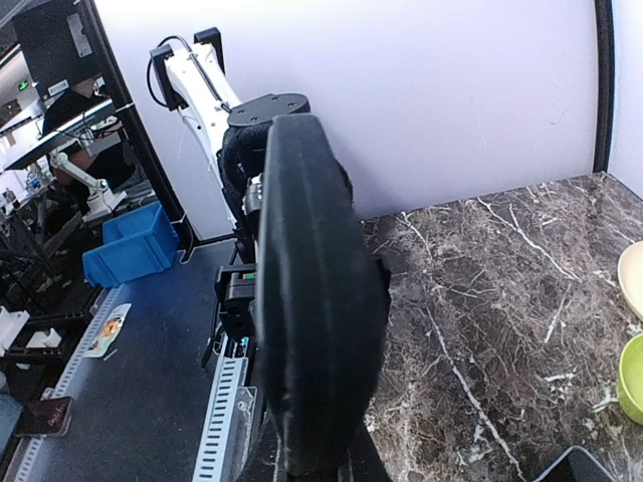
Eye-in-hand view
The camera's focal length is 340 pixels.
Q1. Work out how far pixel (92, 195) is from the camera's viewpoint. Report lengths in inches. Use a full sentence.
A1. Pixel (92, 195) lies at roughly 44.5 inches from the camera.

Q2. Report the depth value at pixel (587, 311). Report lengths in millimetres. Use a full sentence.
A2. Along the camera's viewing axis, pixel (587, 311) is 357 millimetres out.

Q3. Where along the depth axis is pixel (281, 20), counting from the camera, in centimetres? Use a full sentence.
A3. The distance between the lens and pixel (281, 20) is 51.7 centimetres.

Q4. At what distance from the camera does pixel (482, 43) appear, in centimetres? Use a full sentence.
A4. From the viewpoint of this photo, pixel (482, 43) is 52.0 centimetres away.

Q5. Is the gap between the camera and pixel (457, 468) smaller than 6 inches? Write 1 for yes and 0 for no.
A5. 0

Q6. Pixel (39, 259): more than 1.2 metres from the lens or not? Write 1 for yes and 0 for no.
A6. 1

